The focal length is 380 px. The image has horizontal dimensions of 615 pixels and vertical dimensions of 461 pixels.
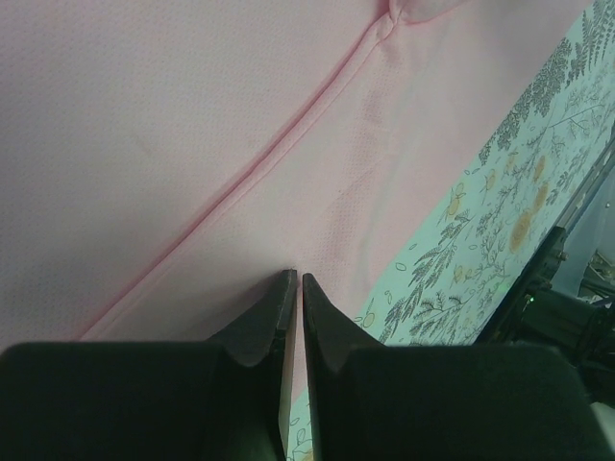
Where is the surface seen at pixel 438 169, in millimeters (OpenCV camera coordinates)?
(75, -35, 203)

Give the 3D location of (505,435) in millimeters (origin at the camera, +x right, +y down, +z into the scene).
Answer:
(16, 16, 29)

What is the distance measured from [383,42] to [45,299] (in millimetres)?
139

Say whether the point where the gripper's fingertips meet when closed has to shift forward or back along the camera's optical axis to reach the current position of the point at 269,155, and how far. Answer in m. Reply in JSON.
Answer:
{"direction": "back", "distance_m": 0.024}

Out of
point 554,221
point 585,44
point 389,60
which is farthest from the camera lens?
point 554,221

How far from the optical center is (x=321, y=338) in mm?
83

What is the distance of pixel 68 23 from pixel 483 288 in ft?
1.068

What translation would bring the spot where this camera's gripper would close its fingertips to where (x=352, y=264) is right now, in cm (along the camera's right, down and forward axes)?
(2.5, -0.4, 2.4)

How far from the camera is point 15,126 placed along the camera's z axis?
0.080m

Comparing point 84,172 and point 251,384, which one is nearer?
point 251,384

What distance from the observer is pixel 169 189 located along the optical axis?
107 mm

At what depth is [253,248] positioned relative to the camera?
13.3 centimetres

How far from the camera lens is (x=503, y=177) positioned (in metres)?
0.268

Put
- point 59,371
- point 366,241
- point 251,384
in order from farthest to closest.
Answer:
1. point 366,241
2. point 251,384
3. point 59,371

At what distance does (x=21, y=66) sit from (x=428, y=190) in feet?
0.585

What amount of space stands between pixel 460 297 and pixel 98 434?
11.57 inches

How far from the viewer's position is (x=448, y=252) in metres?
0.246

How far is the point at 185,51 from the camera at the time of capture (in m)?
0.099

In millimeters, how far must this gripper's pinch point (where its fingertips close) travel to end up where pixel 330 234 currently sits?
24

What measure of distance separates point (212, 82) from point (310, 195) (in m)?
0.055

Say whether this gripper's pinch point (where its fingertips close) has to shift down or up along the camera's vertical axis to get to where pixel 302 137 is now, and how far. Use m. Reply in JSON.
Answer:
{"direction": "up", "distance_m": 0.052}

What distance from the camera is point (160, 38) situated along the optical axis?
0.308 feet

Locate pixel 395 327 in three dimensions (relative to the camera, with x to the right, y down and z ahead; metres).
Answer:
(0.059, 0.057, 0.231)

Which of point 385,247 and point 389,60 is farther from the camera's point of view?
point 385,247

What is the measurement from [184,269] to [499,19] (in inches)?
7.95

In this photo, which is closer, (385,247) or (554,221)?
(385,247)

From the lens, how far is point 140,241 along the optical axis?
106mm
